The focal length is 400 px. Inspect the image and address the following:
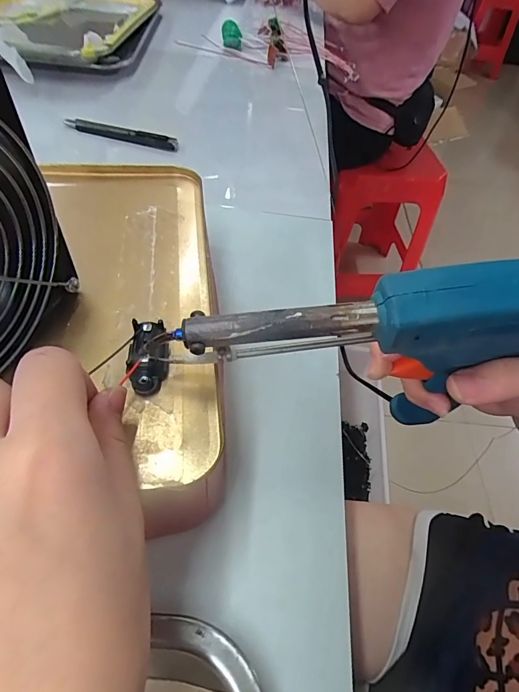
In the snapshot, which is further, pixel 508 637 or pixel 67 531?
pixel 508 637

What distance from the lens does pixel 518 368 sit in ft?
0.590

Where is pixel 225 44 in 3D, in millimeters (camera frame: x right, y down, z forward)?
(-53, -479, 630)

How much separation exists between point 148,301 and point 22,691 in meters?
0.164

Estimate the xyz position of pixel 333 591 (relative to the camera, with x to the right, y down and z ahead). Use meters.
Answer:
(0.036, 0.122, 0.196)

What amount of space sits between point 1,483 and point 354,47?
40.78 inches

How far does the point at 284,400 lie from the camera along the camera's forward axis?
0.248 m

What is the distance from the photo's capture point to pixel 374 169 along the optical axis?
1.004m

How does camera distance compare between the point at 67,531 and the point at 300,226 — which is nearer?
the point at 67,531

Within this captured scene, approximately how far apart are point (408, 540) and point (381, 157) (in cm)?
94.0

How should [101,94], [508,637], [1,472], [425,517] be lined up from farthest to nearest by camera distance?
[101,94]
[425,517]
[508,637]
[1,472]

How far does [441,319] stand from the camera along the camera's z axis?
0.151 metres

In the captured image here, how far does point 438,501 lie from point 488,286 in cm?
51.3

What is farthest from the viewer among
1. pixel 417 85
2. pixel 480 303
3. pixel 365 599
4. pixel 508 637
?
pixel 417 85

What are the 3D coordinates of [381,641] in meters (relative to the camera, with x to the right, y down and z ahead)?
(0.102, 0.248, 0.333)

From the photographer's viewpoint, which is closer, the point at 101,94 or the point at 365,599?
the point at 365,599

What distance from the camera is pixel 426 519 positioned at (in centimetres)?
38.9

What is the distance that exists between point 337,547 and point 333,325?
4.83 inches

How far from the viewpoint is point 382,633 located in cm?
33.3

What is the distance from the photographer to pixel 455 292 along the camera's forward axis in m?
0.153

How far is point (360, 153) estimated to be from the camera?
3.324 feet

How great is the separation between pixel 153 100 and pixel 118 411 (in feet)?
1.720

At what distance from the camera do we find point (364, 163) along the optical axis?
1.048 m
